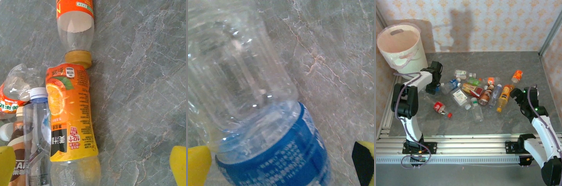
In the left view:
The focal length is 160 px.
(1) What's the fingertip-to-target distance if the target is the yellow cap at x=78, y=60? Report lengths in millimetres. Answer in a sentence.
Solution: The yellow cap at x=78, y=60 sits 153 millimeters from the gripper's fingertips.
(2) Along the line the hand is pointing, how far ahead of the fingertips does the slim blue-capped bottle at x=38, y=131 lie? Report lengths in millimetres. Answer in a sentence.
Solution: The fingertips would come level with the slim blue-capped bottle at x=38, y=131 after a forward move of 111 millimeters.
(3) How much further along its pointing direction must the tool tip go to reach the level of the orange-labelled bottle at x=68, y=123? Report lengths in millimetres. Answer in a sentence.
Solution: To be level with the orange-labelled bottle at x=68, y=123, the gripper must still advance 87 millimeters.
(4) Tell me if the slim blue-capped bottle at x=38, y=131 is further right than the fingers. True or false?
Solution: False
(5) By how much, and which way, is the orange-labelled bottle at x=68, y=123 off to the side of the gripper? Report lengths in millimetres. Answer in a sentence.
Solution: The left/right gap between the gripper fingers and the orange-labelled bottle at x=68, y=123 measures 29 millimeters left.
